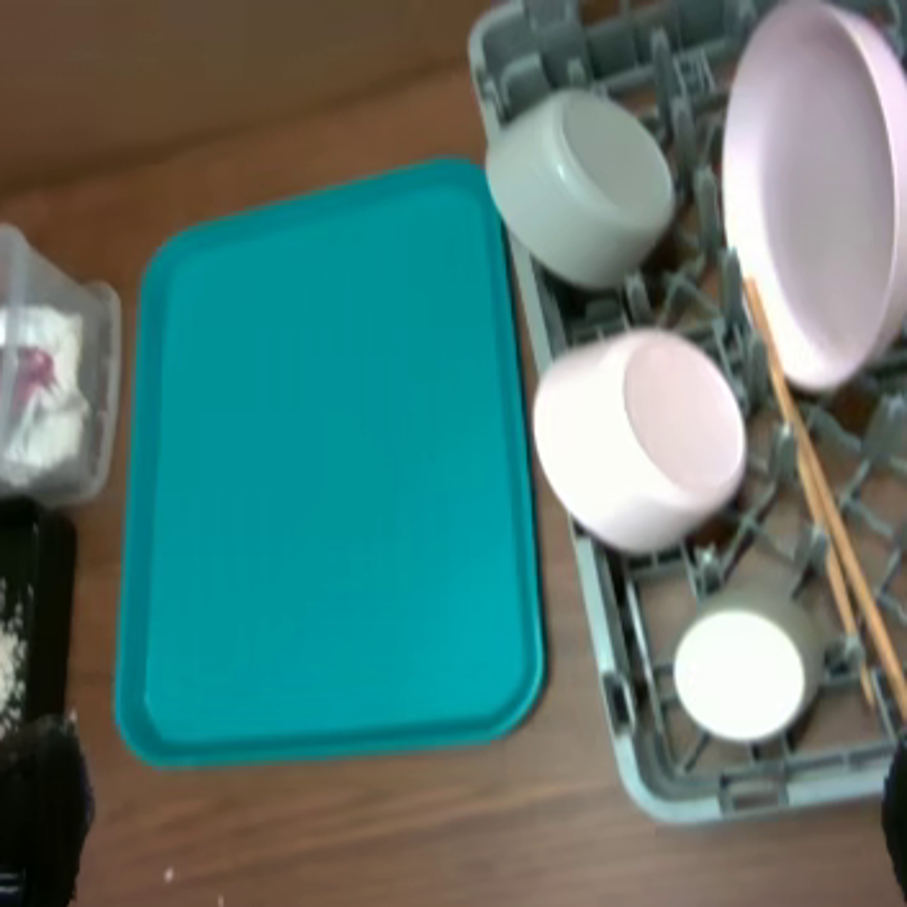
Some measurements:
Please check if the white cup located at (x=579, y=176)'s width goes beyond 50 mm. yes
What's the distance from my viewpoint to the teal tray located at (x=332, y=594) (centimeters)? 55.6 cm
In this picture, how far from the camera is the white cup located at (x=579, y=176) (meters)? 0.446 m
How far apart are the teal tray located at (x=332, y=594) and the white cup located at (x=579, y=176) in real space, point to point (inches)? 12.1 in
